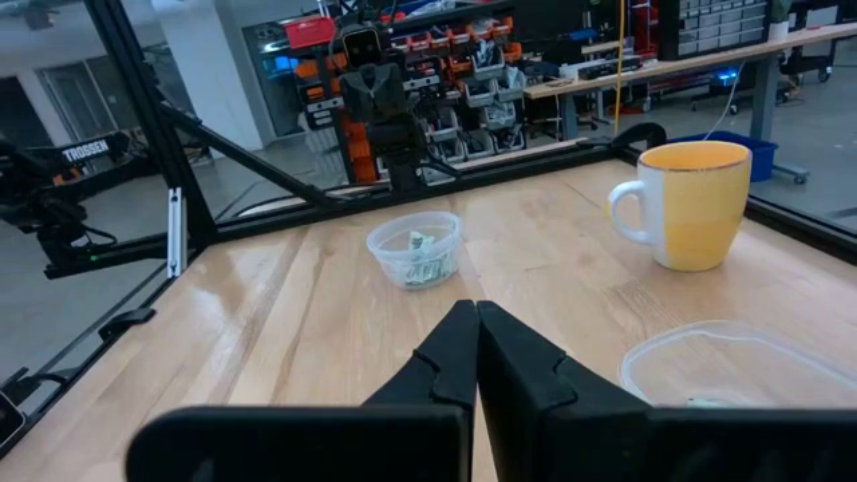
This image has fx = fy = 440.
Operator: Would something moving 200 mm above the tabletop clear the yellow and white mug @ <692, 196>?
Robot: Yes
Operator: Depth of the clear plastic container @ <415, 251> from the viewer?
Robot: Looks like 446 mm.
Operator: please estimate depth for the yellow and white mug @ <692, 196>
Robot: The yellow and white mug @ <692, 196> sits about 358 mm away.
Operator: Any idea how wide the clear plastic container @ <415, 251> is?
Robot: Approximately 92 mm.
